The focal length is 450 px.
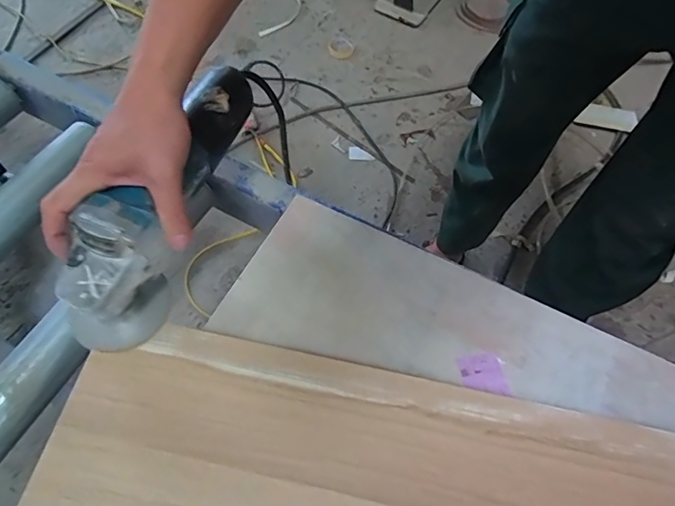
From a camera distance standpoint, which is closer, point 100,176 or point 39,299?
point 100,176

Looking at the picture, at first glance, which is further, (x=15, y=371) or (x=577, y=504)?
(x=15, y=371)

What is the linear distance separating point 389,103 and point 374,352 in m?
1.17

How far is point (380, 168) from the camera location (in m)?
1.30

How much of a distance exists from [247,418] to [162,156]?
8.90 inches

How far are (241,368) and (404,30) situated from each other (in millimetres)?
1553

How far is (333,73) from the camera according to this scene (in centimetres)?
148.3

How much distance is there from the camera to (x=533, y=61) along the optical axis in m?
0.61

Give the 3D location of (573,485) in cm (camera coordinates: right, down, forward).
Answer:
(18.5, 18.3, 36.3)

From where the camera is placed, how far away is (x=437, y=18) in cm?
164.9

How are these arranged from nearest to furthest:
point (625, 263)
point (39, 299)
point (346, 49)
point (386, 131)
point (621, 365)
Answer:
point (621, 365) < point (625, 263) < point (39, 299) < point (386, 131) < point (346, 49)

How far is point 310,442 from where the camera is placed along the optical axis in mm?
371

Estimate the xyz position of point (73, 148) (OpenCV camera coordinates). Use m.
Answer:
(-0.329, -0.130, 0.545)

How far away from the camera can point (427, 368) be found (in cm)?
41.4

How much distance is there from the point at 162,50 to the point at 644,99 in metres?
1.59

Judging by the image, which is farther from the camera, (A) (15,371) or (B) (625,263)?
(B) (625,263)

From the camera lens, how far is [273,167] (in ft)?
4.23

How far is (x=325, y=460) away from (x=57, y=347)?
11.29 inches

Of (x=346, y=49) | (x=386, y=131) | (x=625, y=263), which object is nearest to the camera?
(x=625, y=263)

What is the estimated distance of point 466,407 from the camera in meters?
0.39

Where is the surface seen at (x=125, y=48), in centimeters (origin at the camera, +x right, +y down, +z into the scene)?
(-72.4, -69.7, 149.2)

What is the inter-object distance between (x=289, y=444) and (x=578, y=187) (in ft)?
3.97

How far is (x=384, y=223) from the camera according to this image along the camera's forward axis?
1.22 meters
